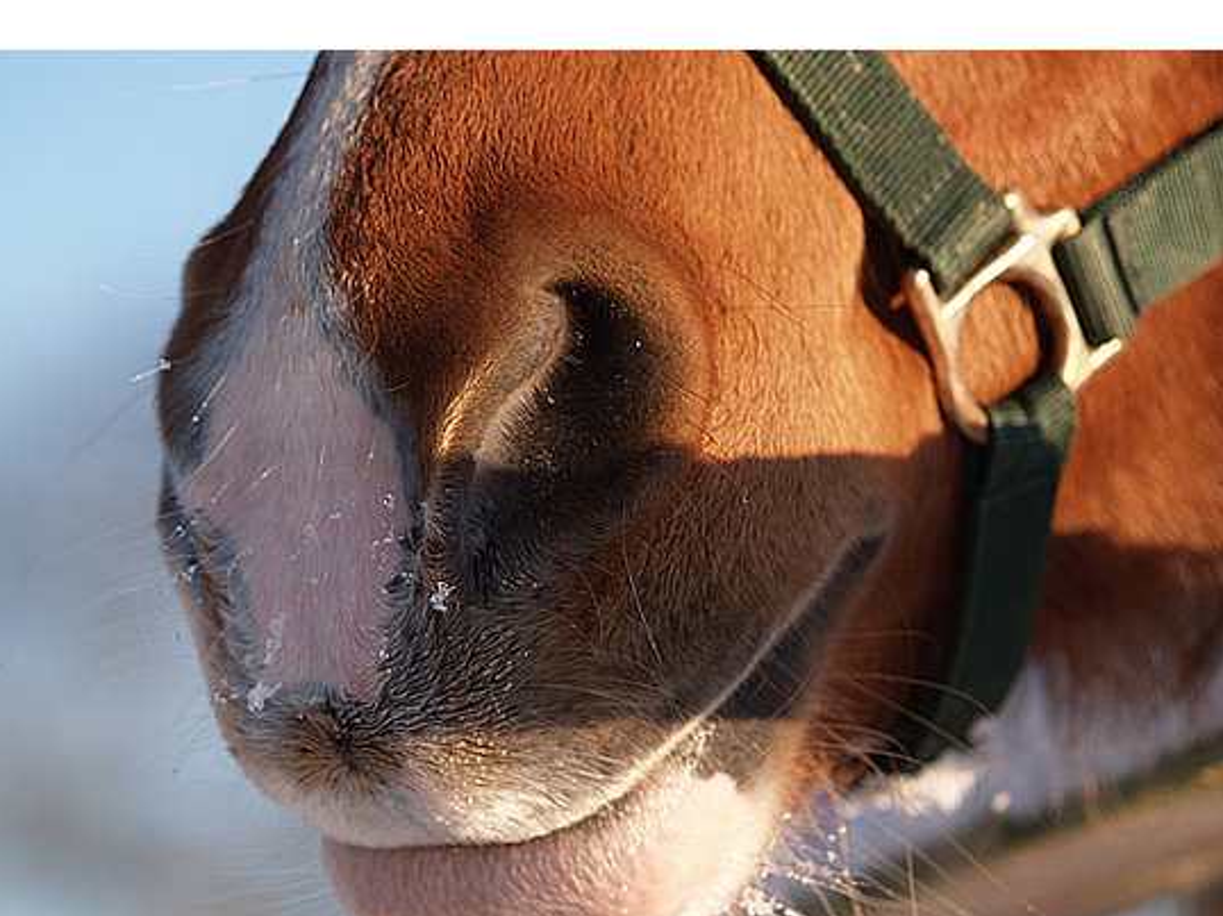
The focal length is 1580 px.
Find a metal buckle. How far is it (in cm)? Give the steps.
Location: (1035, 285)
Edges: (942, 403), (1076, 212)
Span in the image = √((1076 - 942)² + (403 - 212)²) = 233 px
Real span ≈ 5.5 cm
Distance = focal length · real span / span in the image = 1580 · 5.5 / 233 = 37.3 cm
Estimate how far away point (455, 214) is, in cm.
30.2
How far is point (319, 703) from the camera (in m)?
0.317
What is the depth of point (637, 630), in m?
0.323
